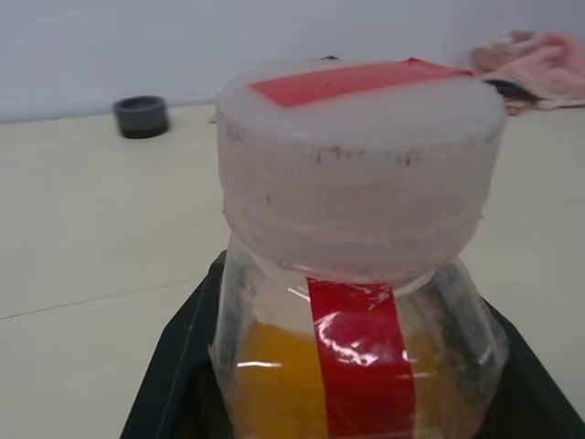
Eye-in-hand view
camera to pixel column 497, row 61 distance pls
Answer in inches.

Around 23.4 inches

Looking at this photo, would you say pixel column 163, row 353 is nearer to the camera than pixel column 549, row 51? (Y/N)

Y

What's the range from the camera to pixel column 556, row 42 (inches)?

Around 22.3 inches

Using depth, how far is pixel column 163, row 353 from pixel column 556, row 42 (inches)?

Around 28.9 inches

What's farther from the viewpoint: pixel column 196, row 347 or pixel column 481, row 56?

Pixel column 481, row 56

Find the depth of pixel column 200, row 325. Answer in inches.

Around 2.6 inches

In three-dimensional space, how far apart are pixel column 196, row 347 and pixel column 200, row 325 (inches)?

Around 0.2 inches

